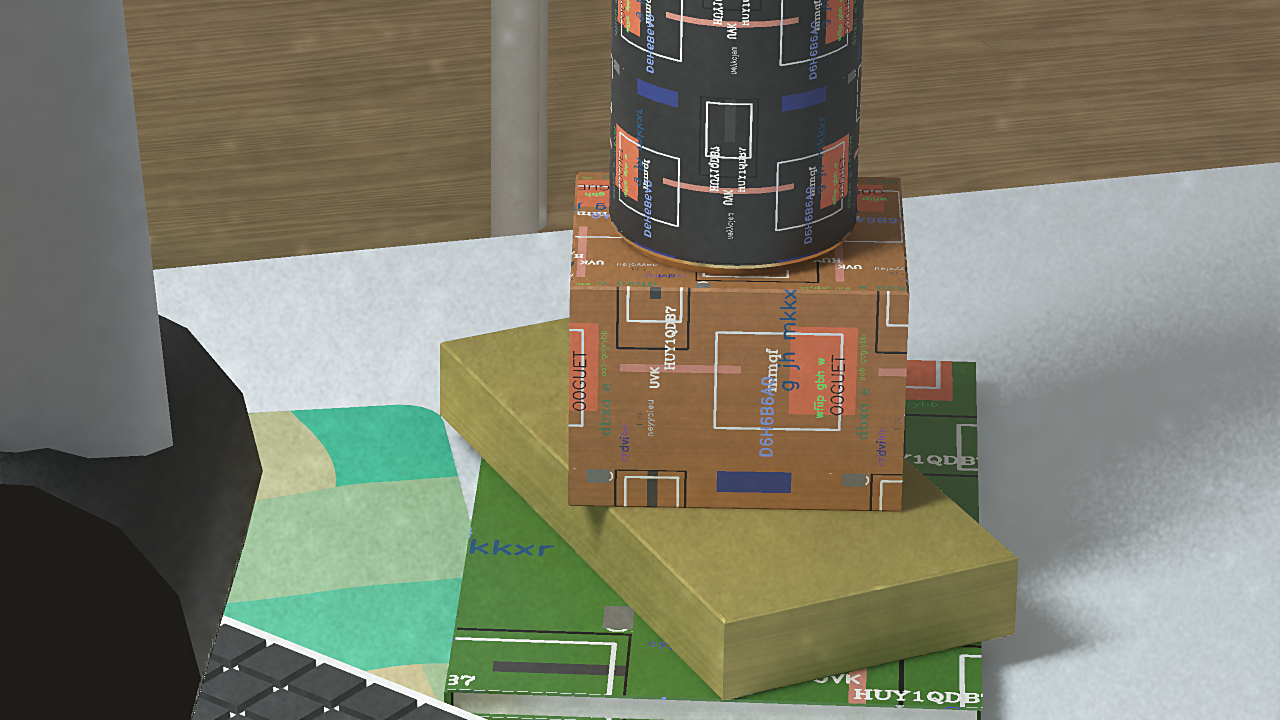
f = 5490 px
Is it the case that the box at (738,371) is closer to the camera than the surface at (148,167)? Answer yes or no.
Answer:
Yes
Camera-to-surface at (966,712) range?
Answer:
1.59m
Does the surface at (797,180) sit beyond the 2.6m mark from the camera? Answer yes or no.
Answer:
No
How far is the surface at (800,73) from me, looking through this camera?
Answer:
1.59m
